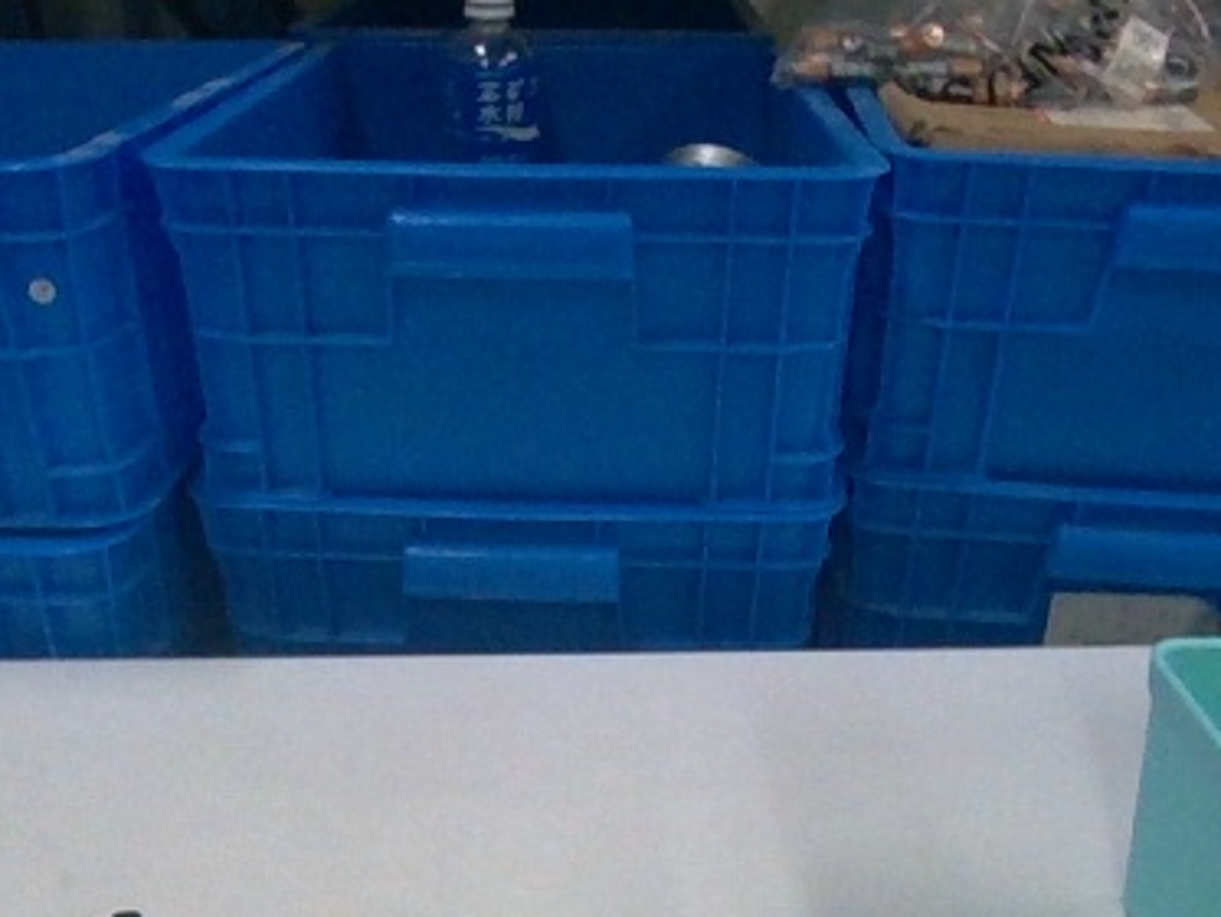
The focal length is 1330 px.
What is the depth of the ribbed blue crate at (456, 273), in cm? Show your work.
True size ≈ 28.9 cm
Edges: (184, 273), (852, 273)
Size in pixels = 852 - 184 = 668 px
Distance = focal length · true size / size in pixels = 1330 · 28.9 / 668 = 57.5 cm
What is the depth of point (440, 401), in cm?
60.2
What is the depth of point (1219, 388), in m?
0.627
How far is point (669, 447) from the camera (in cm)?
61.4
